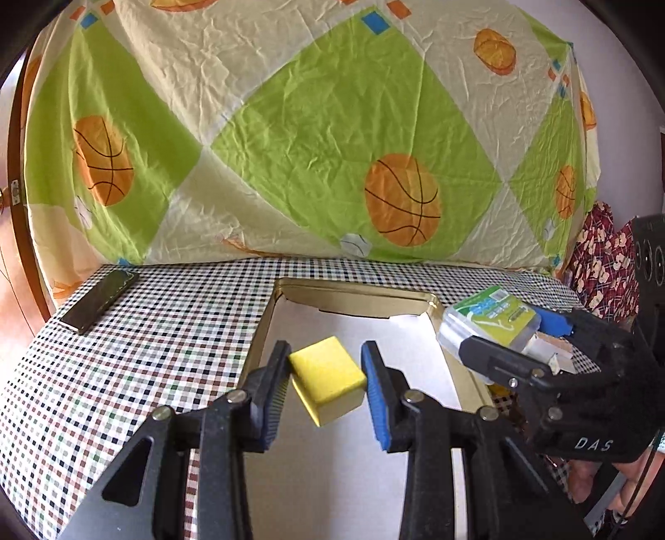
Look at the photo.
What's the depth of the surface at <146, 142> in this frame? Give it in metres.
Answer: Its depth is about 0.267 m.
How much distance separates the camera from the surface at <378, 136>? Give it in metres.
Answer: 0.326 m or so.
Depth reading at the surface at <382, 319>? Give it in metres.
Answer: Roughly 0.314 m from the viewpoint.
